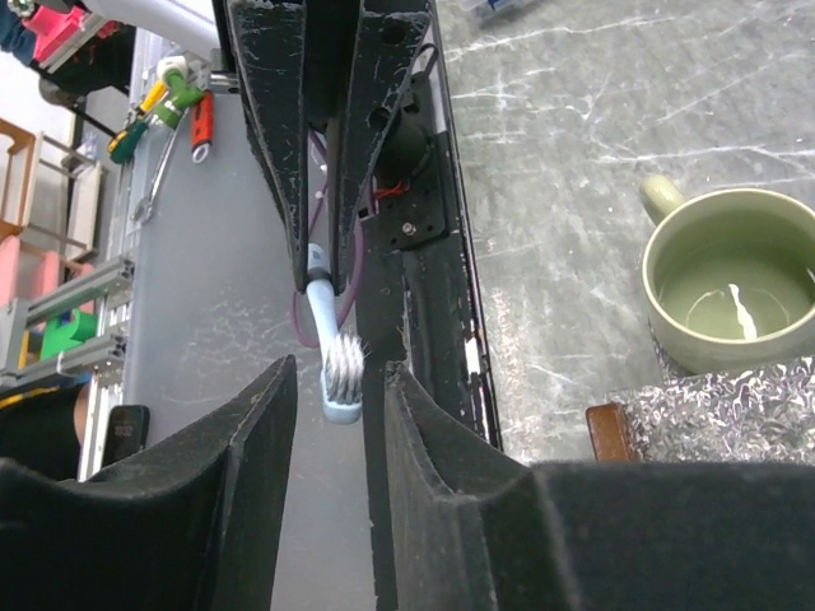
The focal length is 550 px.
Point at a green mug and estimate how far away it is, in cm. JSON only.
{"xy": [740, 260], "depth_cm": 36.6}
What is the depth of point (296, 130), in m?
0.189
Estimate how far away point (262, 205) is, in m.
0.681
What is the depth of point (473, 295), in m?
0.487
